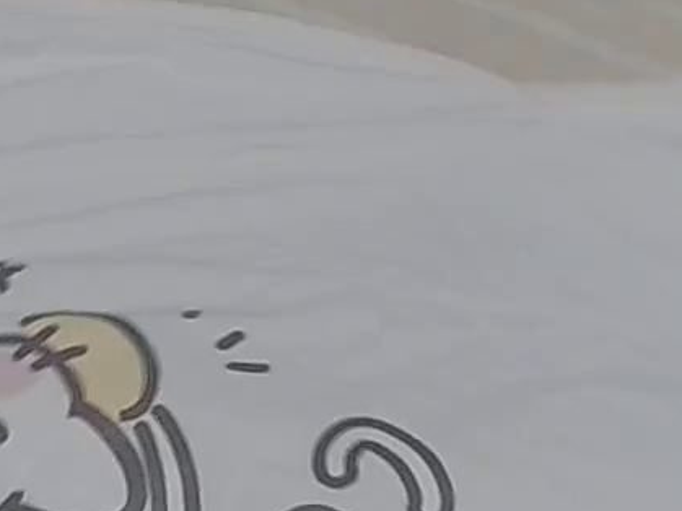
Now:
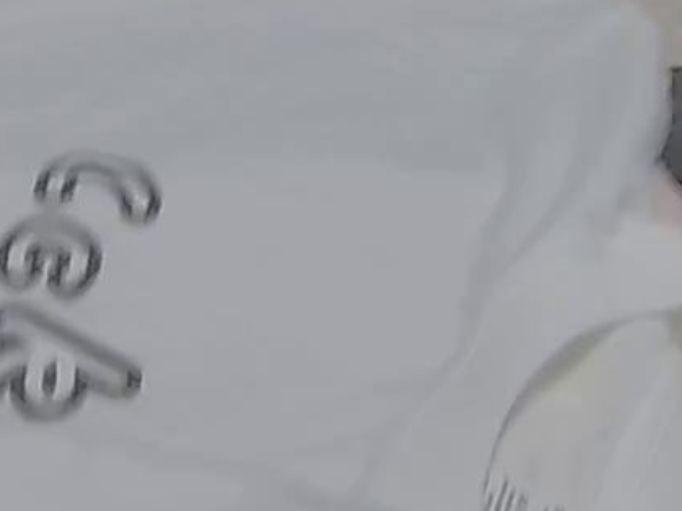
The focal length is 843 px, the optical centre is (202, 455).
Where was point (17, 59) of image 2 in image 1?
[297, 234]
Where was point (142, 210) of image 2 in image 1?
out of view
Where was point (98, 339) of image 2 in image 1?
out of view
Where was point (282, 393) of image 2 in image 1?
out of view
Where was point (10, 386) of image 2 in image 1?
out of view
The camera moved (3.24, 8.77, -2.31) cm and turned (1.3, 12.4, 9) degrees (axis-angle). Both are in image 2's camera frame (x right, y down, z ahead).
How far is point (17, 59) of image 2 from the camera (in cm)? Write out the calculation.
Match in image 1: (297, 234)
Lens distortion: too large to triangulate
Estimated depth ≈ 31.4 cm
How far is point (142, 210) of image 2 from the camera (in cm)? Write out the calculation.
Match in image 1: out of view, so can't triangulate
Estimated depth ≈ 24.9 cm
